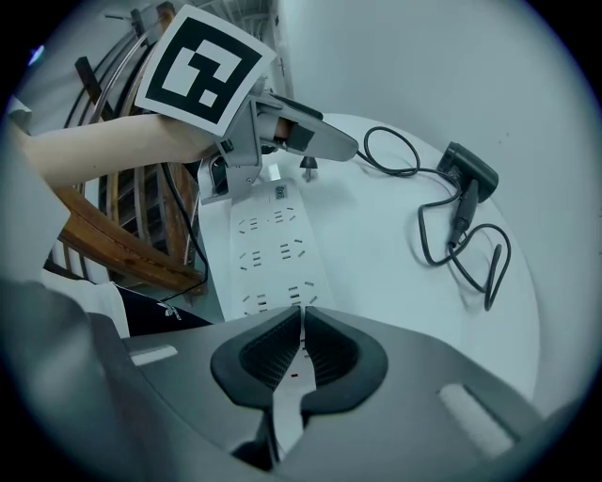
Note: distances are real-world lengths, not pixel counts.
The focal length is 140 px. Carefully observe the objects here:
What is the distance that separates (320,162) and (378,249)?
184mm

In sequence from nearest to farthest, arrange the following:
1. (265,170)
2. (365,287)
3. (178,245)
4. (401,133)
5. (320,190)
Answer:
1. (365,287)
2. (320,190)
3. (265,170)
4. (401,133)
5. (178,245)

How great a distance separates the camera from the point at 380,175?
214 millimetres

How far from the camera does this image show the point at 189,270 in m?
0.80

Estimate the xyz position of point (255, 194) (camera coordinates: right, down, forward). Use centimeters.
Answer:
(-5.8, -5.2, 16.1)

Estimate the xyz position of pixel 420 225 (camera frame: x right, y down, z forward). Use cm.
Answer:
(15.7, -1.6, 15.8)

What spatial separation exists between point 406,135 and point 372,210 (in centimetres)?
33.0

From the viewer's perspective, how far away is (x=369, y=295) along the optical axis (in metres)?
0.13

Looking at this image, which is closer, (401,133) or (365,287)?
(365,287)

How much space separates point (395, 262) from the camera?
14.5cm

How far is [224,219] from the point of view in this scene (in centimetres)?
19.2

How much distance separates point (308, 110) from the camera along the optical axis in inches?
5.60

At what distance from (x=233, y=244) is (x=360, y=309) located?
144 mm

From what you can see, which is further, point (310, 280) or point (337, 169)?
point (337, 169)

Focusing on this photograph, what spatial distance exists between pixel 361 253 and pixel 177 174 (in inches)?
60.85

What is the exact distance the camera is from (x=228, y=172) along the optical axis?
123 mm

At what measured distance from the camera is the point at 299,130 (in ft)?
0.37

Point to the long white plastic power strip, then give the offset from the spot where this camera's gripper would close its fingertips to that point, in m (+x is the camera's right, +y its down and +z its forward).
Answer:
[274, 249], offset (-0.021, -0.041, 0.025)
